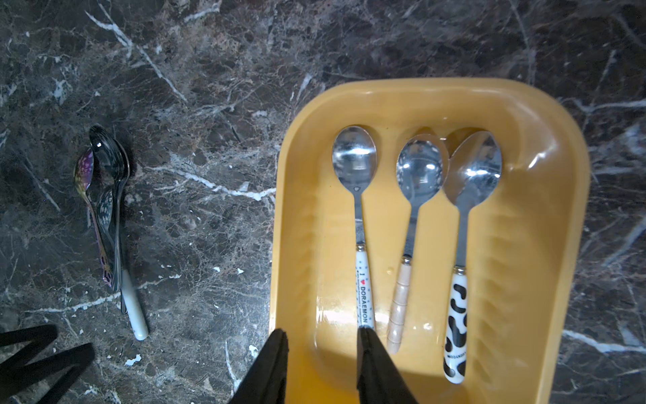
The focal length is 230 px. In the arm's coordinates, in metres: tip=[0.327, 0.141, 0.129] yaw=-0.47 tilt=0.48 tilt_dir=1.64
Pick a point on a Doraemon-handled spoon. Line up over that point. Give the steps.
Doraemon-handled spoon: pixel (364, 290)
Spot straight below the gripper: (353, 259)
Offset right in the image ≈ 0.011 m
Offset up in the image ≈ -0.021 m
Image right, in the arm's axes = (cos(yaw), sin(yaw)) = (cos(-0.47), sin(-0.47)) = (0.892, -0.453)
Image up, in the arm's axes = (-sin(yaw), cos(yaw)) = (0.453, 0.892)
Move = offset right * image right + offset up * image up = 0.011 * (0.892, -0.453) + (-0.021) * (0.453, 0.892) = (0.000, -0.024) m
Goal = tip + move = (0.327, 0.141) + (0.000, -0.024) = (0.327, 0.117) m
Distance to move = sqrt(0.000^2 + (-0.024)^2) = 0.024 m
Lined up before moving (within 0.02 m)? 0.024 >= 0.02, so no
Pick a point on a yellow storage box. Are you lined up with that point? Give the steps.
Yellow storage box: pixel (290, 210)
Spot straight below the gripper: (353, 259)
Offset right in the image ≈ -0.040 m
Offset up in the image ≈ 0.045 m
Image right, in the arm's axes = (cos(yaw), sin(yaw)) = (cos(-0.47), sin(-0.47)) = (0.892, -0.453)
Image up, in the arm's axes = (-sin(yaw), cos(yaw)) = (0.453, 0.892)
Move = offset right * image right + offset up * image up = -0.040 * (0.892, -0.453) + 0.045 * (0.453, 0.892) = (-0.015, 0.058) m
Goal = tip + move = (0.327, 0.141) + (-0.015, 0.058) = (0.312, 0.199) m
Distance to move = sqrt((-0.015)^2 + 0.058^2) = 0.060 m
Lined up (within 0.02 m)? 0.060 >= 0.02, so no
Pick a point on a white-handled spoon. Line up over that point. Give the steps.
White-handled spoon: pixel (135, 314)
Spot straight below the gripper: (353, 259)
Offset right in the image ≈ -0.265 m
Offset up in the image ≈ -0.084 m
Image right, in the arm's axes = (cos(yaw), sin(yaw)) = (cos(-0.47), sin(-0.47)) = (0.892, -0.453)
Image up, in the arm's axes = (-sin(yaw), cos(yaw)) = (0.453, 0.892)
Move = offset right * image right + offset up * image up = -0.265 * (0.892, -0.453) + (-0.084) * (0.453, 0.892) = (-0.274, 0.045) m
Goal = tip + move = (0.327, 0.141) + (-0.274, 0.045) = (0.053, 0.186) m
Distance to move = sqrt((-0.274)^2 + 0.045^2) = 0.278 m
Lined up before moving (within 0.02 m)? 0.278 >= 0.02, so no
